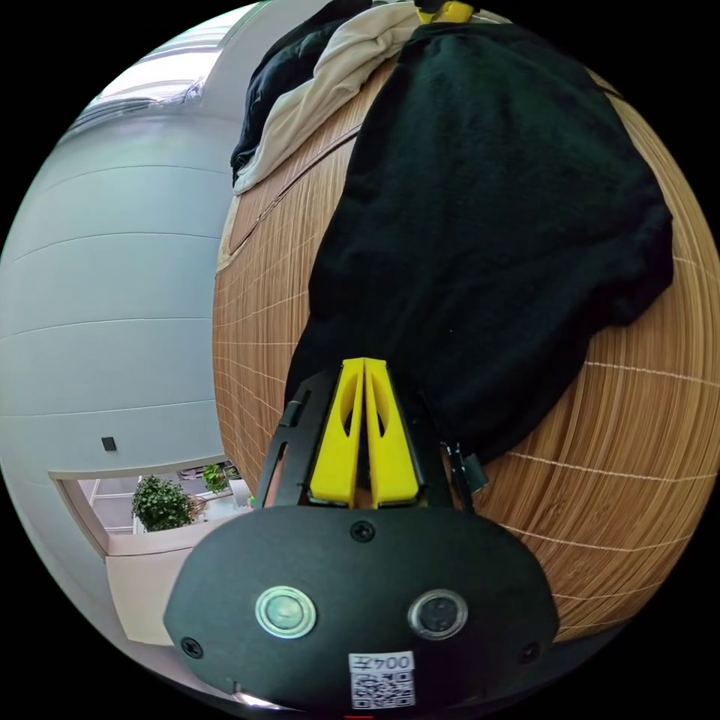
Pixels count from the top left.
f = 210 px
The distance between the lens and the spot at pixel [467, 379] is one hundred thirty-six millimetres.
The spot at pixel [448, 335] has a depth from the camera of one hundred fifty millimetres.
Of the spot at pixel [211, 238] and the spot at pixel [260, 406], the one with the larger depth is the spot at pixel [211, 238].
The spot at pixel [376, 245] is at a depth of one hundred eighty-eight millimetres.
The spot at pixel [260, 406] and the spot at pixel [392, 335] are four hundred forty-one millimetres apart.
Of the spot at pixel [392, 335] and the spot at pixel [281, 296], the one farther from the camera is the spot at pixel [281, 296].
